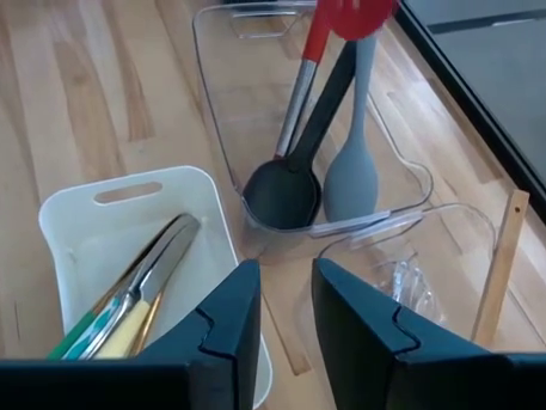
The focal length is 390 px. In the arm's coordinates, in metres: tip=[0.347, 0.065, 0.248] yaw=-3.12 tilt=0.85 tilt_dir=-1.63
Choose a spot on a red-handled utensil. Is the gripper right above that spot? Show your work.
Red-handled utensil: at (308, 66)
Spot straight below the gripper: (241, 371)
Error right in the image ≈ 0.060 m
Error up in the image ≈ 0.288 m
Image right, in the arm's axes = (cos(yaw), sin(yaw)) = (cos(-3.12), sin(-3.12)) = (-1.000, -0.022)
Image up, in the arm's axes = (-sin(yaw), cos(yaw)) = (0.022, -1.000)
Move = error right * image right + error up * image up = 0.060 * (-1.000, -0.022) + 0.288 * (0.022, -1.000) = (-0.054, -0.289) m
Goal = tip + move = (0.347, 0.065) + (-0.054, -0.289) = (0.293, -0.224) m
Length of the move = sqrt((-0.054)^2 + (-0.289)^2) = 0.294 m
Lined up (within 0.02 m)? 0.294 >= 0.02, so no
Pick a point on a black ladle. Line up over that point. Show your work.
Black ladle: at (283, 190)
Spot straight below the gripper: (241, 371)
Error right in the image ≈ 0.037 m
Error up in the image ≈ 0.162 m
Image right, in the arm's axes = (cos(yaw), sin(yaw)) = (cos(-3.12), sin(-3.12)) = (-1.000, -0.022)
Image up, in the arm's axes = (-sin(yaw), cos(yaw)) = (0.022, -1.000)
Move = error right * image right + error up * image up = 0.037 * (-1.000, -0.022) + 0.162 * (0.022, -1.000) = (-0.033, -0.163) m
Goal = tip + move = (0.347, 0.065) + (-0.033, -0.163) = (0.314, -0.098) m
Length of the move = sqrt((-0.033)^2 + (-0.163)^2) = 0.166 m
Lined up already (within 0.02 m)? 0.166 >= 0.02, so no
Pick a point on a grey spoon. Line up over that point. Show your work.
Grey spoon: at (355, 179)
Spot straight below the gripper: (241, 371)
Error right in the image ≈ 0.110 m
Error up in the image ≈ 0.178 m
Image right, in the arm's axes = (cos(yaw), sin(yaw)) = (cos(-3.12), sin(-3.12)) = (-1.000, -0.022)
Image up, in the arm's axes = (-sin(yaw), cos(yaw)) = (0.022, -1.000)
Move = error right * image right + error up * image up = 0.110 * (-1.000, -0.022) + 0.178 * (0.022, -1.000) = (-0.106, -0.180) m
Goal = tip + move = (0.347, 0.065) + (-0.106, -0.180) = (0.241, -0.115) m
Length of the move = sqrt((-0.106)^2 + (-0.180)^2) = 0.209 m
Lined up already (within 0.02 m)? 0.209 >= 0.02, so no
